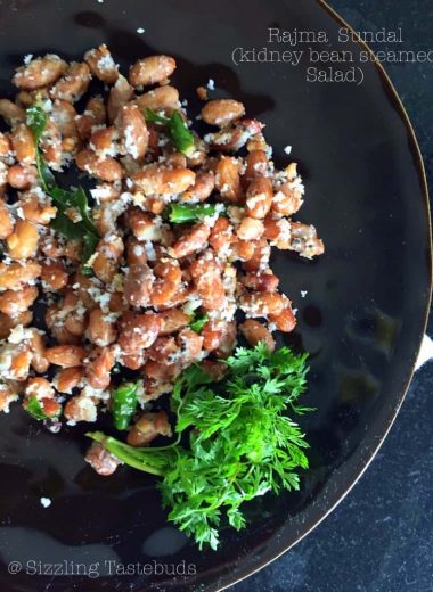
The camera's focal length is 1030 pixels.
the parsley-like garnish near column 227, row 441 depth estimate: 397mm.
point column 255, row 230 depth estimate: 405mm.
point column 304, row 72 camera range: 425mm.
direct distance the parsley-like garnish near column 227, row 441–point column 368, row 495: 103mm.
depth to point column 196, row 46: 422mm.
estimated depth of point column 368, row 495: 469mm.
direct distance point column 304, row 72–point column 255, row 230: 73mm.
